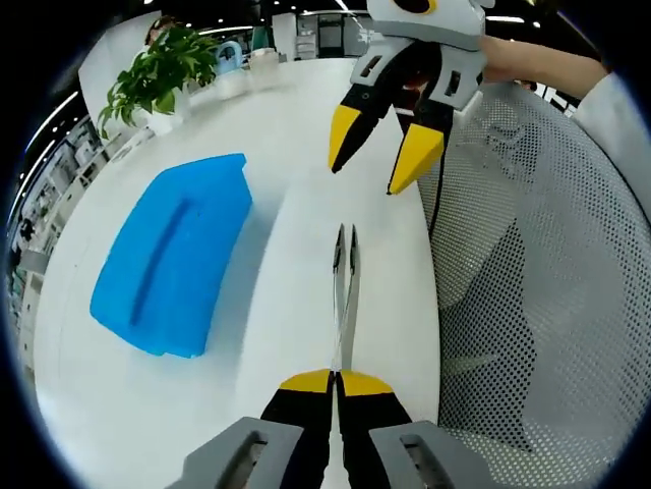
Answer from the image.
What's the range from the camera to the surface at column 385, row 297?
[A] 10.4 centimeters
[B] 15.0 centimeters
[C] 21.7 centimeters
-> B
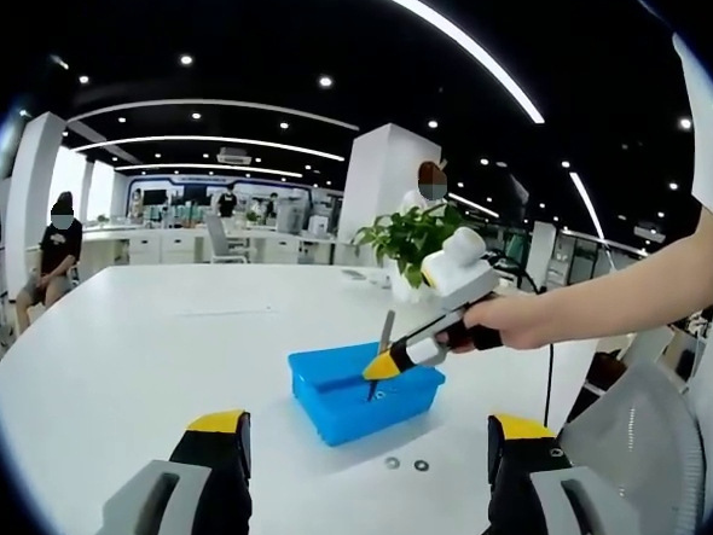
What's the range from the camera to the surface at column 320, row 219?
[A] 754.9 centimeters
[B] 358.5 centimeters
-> B
